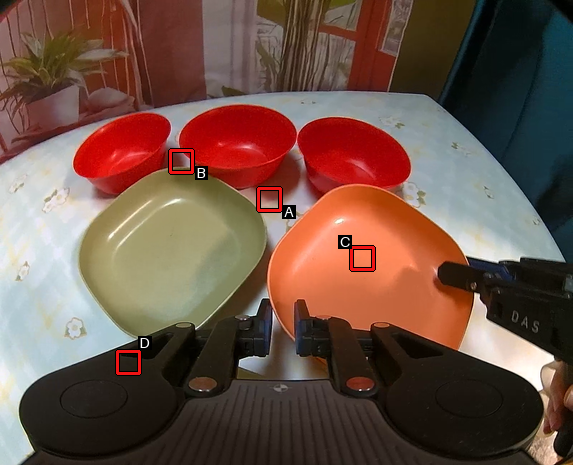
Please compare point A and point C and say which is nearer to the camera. It looks like point C is nearer.
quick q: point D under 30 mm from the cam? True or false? False
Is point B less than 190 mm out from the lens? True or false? False
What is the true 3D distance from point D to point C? 179 mm
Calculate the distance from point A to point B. The distance is about 110 mm.
